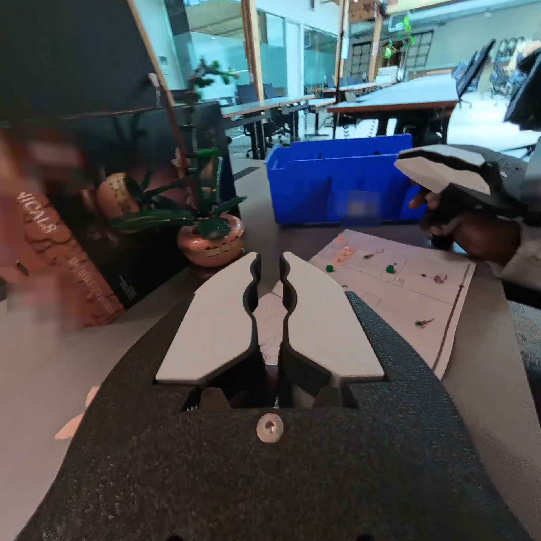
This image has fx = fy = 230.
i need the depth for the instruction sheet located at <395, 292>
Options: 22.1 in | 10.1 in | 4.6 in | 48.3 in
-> 10.1 in
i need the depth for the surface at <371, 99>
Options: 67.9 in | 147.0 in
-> 67.9 in
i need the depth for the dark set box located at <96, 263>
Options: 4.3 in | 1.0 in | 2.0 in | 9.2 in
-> 9.2 in
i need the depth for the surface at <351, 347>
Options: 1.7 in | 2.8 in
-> 2.8 in
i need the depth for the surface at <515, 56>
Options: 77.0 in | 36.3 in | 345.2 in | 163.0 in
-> 163.0 in
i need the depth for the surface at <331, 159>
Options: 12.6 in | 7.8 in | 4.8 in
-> 12.6 in
